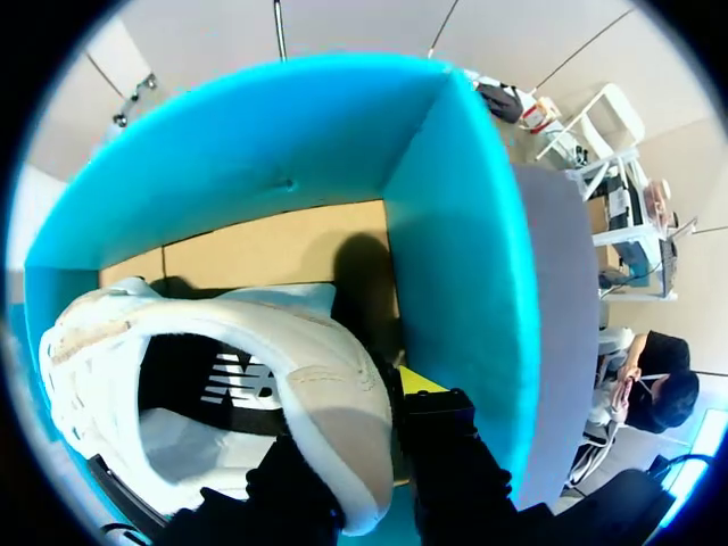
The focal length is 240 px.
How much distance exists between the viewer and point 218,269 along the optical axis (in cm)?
16.6

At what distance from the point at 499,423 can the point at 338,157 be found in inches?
5.56

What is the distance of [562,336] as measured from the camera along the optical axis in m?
0.23

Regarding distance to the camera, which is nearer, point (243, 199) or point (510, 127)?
point (243, 199)

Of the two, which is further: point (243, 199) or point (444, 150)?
point (243, 199)

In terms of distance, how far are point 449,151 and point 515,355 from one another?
7.1 centimetres

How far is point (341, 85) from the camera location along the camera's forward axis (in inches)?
2.40

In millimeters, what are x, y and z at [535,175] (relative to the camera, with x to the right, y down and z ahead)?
(193, -129, 232)

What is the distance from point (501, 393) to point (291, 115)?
4.99 inches

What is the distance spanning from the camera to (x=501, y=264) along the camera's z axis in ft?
0.21

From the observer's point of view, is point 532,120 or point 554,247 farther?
point 532,120

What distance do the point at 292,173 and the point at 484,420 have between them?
0.15m

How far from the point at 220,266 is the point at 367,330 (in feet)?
0.44

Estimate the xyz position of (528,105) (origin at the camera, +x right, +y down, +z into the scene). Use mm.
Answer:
(1057, -1241, 1112)

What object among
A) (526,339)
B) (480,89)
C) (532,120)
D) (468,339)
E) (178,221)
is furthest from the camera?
(532,120)

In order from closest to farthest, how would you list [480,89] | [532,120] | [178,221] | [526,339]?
[526,339]
[178,221]
[480,89]
[532,120]

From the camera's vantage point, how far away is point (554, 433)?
0.23 meters

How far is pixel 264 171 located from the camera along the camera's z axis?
107mm

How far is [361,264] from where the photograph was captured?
18.6cm

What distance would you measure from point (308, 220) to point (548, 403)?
348 mm

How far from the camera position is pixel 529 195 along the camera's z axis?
0.23 meters

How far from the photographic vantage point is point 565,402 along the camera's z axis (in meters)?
0.23

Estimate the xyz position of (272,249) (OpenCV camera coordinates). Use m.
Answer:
(-0.084, -0.024, 0.174)
